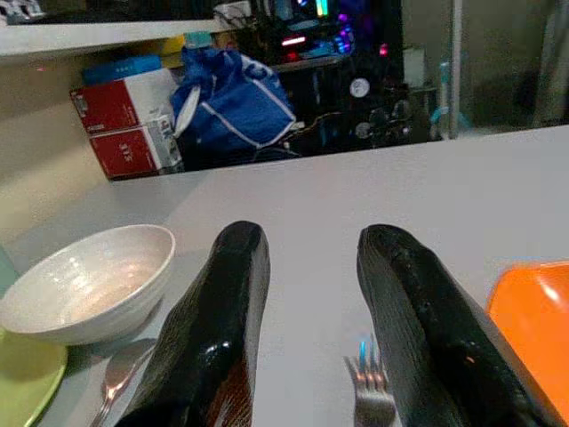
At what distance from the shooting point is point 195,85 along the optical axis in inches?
31.62

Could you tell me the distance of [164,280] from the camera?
0.320 m

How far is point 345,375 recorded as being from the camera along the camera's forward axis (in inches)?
9.96

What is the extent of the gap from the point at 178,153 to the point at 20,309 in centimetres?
56.9

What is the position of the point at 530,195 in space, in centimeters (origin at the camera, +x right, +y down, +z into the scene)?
(28.1, -1.6, 41.1)

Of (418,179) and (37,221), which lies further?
(37,221)

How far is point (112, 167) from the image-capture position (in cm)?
84.8

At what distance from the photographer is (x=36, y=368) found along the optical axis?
11.84 inches

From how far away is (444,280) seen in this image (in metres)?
0.069

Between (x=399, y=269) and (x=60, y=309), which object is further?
(x=60, y=309)

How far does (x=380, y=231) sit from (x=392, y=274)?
19 mm

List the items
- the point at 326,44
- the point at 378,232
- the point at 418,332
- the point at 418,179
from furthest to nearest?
the point at 326,44, the point at 418,179, the point at 378,232, the point at 418,332

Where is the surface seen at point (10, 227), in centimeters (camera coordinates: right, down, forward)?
(-51.1, 3.4, 66.7)

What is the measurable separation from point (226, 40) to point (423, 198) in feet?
3.229

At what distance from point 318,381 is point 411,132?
2.286 feet

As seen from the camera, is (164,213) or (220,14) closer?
(164,213)

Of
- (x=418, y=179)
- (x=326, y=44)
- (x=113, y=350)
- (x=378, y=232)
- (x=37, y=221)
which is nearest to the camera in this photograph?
(x=378, y=232)

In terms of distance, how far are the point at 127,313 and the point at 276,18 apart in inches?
43.39

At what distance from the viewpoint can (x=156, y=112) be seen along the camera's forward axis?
828 mm

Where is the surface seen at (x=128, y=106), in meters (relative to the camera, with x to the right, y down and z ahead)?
(-0.340, -0.223, 0.780)

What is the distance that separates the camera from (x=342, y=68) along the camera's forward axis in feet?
3.014

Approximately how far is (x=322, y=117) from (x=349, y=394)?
798 millimetres

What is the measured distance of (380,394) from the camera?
9.31 inches
